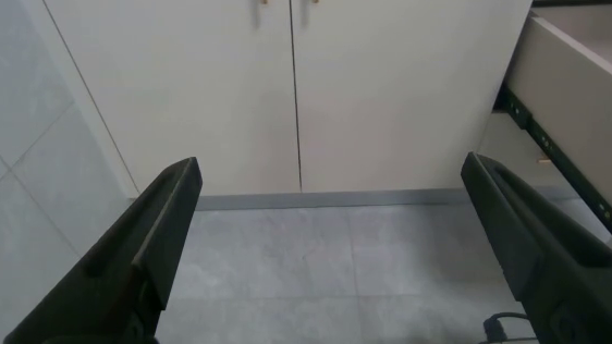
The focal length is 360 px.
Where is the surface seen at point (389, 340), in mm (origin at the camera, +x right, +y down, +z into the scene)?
(181, 365, 748)

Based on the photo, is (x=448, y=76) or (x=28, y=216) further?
(x=448, y=76)

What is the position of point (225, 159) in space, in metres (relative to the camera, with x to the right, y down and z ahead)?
(-0.193, -0.030, 0.850)

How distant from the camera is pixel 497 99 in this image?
2.522 ft

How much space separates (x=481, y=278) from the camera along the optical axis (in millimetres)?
852

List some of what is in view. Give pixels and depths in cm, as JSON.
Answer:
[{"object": "cabinet doors", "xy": [285, 81], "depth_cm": 71.4}]

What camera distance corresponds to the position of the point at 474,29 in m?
0.650

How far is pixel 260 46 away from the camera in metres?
0.662

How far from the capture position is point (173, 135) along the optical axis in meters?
0.794

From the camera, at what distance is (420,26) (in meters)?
0.644

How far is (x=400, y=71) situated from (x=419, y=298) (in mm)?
519

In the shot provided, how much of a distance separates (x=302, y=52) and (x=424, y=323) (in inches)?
25.03

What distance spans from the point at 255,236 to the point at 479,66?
0.685 meters

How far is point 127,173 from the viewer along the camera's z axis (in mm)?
867

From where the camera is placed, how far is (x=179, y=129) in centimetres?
78.4

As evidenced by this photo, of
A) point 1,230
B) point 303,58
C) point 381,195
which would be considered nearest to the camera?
point 1,230

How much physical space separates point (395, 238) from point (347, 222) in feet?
0.464

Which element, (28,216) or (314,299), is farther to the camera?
(314,299)
